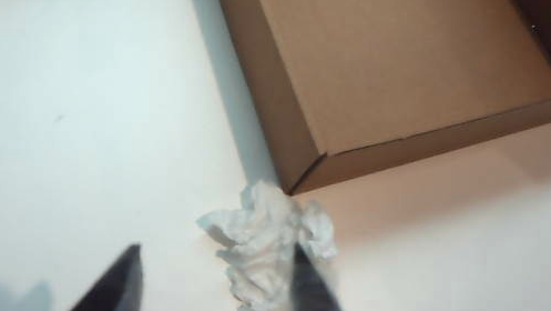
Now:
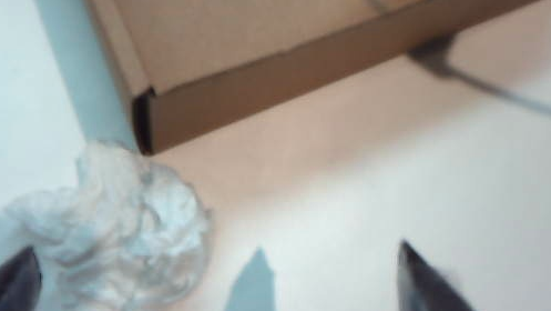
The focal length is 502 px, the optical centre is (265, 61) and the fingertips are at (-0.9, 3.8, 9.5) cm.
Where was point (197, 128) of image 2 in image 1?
[325, 181]
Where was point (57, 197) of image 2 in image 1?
[236, 215]
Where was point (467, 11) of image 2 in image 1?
[515, 123]
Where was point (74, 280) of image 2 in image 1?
[248, 270]
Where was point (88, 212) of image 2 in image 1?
[259, 227]
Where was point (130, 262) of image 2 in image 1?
[285, 263]
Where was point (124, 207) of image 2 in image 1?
[283, 225]
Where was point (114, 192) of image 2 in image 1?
[275, 216]
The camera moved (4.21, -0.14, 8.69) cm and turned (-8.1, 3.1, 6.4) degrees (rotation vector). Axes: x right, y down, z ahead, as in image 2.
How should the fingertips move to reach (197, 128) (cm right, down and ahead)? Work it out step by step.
Same point in image 1: (325, 181)
Lens distortion: small
With the camera's turn undone = (325, 181) rotated by (8.1, -3.1, -6.4) degrees = (305, 102)
Parallax in x = 305 - 197 = 108 px
Pixels from centre = 305 - 265 = 40 px
Depth = (focal length * move right - pixels from centre * move ahead) / parallax = (502 * 4.21 - 40 * 8.69) / 108 = (2113.42 - 347.6) / 108 = 1765.82 / 108 = 16.4 cm
Right of the camera = (x - centre x) * depth / focal length = (197 - 265) * 16.4 / 502 = -2.2 cm
Down from the camera = (y - centre y) * depth / focal length = (128 - 61) * 16.4 / 502 = 2.2 cm
From the fingertips = (right, down, depth) - fingertips = (-2.2, 2.2, 16.4) - (-0.9, 3.8, 9.5) = (-1.3, -1.6, 6.9) cm
Between the fingers? no
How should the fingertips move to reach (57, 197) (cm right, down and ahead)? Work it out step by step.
Same point in image 1: (236, 215)
Lens distortion: small
With the camera's turn undone = (236, 215) rotated by (8.1, -3.1, -6.4) degrees = (223, 144)
Parallax in x = 223 - 57 = 166 px
Pixels from centre = 223 - 265 = -42 px
Depth = (focal length * move right - pixels from centre * move ahead) / parallax = (502 * 4.21 - (-42) * 8.69) / 166 = (2113.42 - (-364.98)) / 166 = 2478.4 / 166 = 14.9 cm
Right of the camera = (x - centre x) * depth / focal length = (57 - 265) * 14.9 / 502 = -6.2 cm
Down from the camera = (y - centre y) * depth / focal length = (197 - 61) * 14.9 / 502 = 4.0 cm
From the fingertips = (right, down, depth) - fingertips = (-6.2, 4.0, 14.9) - (-0.9, 3.8, 9.5) = (-5.3, 0.2, 5.4) cm
Between the fingers? no
